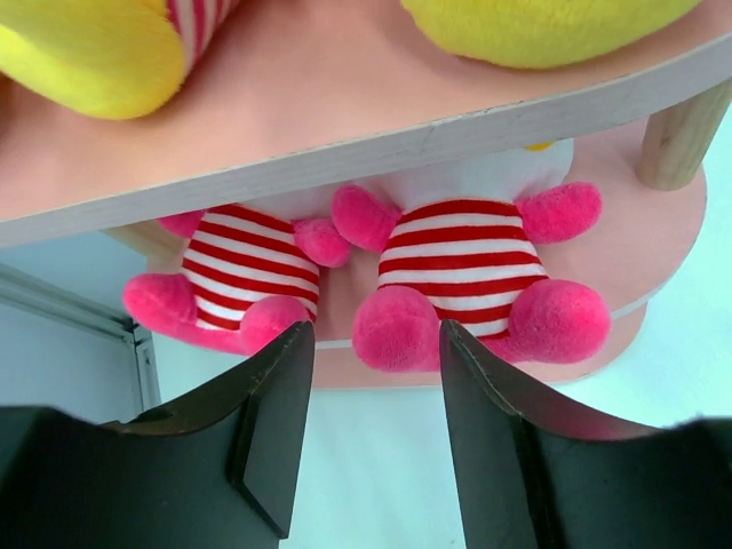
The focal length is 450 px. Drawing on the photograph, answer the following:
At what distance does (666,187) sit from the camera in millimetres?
243

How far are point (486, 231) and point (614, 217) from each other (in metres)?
0.099

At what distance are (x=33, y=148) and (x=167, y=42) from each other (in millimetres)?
88

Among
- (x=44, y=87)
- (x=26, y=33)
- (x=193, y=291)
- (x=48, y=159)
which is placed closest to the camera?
(x=26, y=33)

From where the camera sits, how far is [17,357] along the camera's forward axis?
0.484 m

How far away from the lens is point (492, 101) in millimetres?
106

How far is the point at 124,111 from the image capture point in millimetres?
138

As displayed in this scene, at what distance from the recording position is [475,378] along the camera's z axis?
0.095 meters

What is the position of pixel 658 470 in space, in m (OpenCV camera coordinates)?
(0.025, 0.017, 0.038)

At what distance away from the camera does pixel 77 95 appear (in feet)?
0.431

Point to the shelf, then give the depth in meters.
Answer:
(343, 109), 0.120 meters

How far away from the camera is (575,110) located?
10.5cm

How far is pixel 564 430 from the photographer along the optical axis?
0.062m

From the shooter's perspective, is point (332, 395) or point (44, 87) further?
point (332, 395)

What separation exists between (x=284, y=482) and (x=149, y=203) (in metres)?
0.099

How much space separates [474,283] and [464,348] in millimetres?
83

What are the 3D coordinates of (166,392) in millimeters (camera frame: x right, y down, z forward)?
(-253, 145, 548)

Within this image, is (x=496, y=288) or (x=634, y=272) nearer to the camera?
(x=496, y=288)
